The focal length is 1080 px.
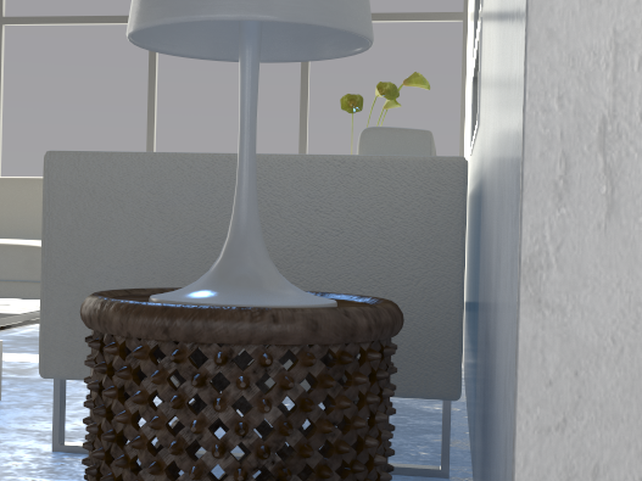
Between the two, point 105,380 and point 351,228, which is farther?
point 351,228

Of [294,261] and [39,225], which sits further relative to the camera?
[39,225]

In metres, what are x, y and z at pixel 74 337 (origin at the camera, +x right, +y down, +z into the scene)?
(-0.47, 0.19, 2.04)

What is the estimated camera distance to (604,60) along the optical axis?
84 cm

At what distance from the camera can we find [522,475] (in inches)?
33.6

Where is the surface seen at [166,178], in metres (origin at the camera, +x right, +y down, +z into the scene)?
(-0.29, -0.12, 2.01)

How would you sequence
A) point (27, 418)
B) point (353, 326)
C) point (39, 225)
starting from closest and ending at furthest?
point (353, 326) < point (27, 418) < point (39, 225)

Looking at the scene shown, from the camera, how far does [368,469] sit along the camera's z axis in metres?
1.43

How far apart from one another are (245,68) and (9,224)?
351 cm

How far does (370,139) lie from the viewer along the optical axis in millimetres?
2057

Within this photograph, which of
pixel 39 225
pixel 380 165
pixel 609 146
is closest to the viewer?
pixel 609 146

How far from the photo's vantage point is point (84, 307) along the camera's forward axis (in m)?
1.43

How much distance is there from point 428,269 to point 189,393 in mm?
741

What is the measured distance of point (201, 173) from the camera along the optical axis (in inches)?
79.0

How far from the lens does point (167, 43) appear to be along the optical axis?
1.62 meters

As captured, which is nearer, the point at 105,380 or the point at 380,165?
the point at 105,380

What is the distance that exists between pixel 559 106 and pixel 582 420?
243 mm

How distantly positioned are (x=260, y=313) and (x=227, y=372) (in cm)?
8

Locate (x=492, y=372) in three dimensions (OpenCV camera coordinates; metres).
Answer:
(0.20, 0.15, 1.27)

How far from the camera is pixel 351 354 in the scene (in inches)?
54.0

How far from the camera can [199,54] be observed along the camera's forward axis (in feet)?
5.45

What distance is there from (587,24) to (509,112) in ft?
0.69

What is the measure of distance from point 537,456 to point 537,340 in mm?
90
